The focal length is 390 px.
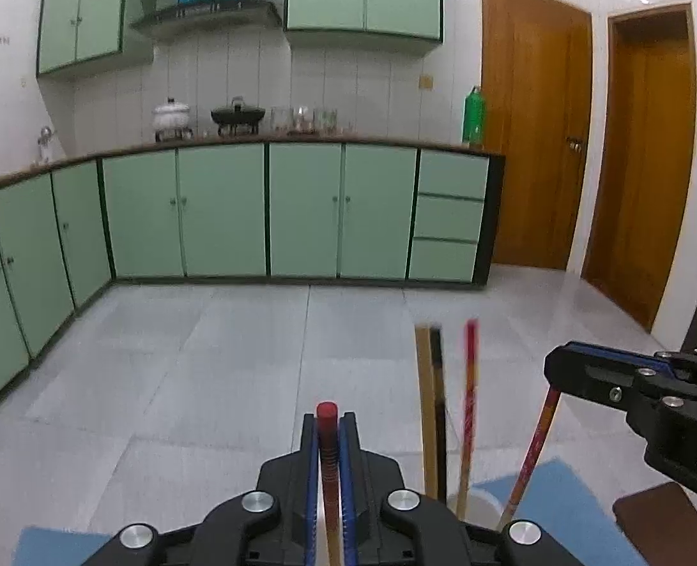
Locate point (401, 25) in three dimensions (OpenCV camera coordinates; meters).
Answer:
(0.277, -1.282, 1.622)

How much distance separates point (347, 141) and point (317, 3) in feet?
2.480

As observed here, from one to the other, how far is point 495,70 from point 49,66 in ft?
8.776

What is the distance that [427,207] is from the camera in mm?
1900

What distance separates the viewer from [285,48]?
6.588 ft

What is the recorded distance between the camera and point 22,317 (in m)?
1.114

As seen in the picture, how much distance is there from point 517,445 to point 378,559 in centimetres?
118.5

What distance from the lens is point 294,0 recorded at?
154.6cm

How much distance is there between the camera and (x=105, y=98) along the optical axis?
2.005 metres

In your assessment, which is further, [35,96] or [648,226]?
[648,226]

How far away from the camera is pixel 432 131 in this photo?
7.361 ft

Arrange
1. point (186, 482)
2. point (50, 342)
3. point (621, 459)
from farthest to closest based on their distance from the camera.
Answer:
1. point (50, 342)
2. point (621, 459)
3. point (186, 482)

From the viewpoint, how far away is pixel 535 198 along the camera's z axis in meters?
2.409

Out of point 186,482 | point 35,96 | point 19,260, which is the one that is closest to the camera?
point 186,482

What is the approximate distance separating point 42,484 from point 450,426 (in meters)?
1.228

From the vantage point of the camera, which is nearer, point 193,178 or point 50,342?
point 50,342

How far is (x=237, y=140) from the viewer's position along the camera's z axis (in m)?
1.736

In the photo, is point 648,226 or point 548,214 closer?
point 648,226

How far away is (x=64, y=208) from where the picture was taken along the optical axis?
4.703 feet

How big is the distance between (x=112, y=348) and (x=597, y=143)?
10.024 ft

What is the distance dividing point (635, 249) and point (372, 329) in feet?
6.120

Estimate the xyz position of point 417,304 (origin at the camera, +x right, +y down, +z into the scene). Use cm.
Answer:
(34.0, 10.1, 190.7)

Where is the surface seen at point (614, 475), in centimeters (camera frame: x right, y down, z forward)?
(82.9, 55.6, 88.3)
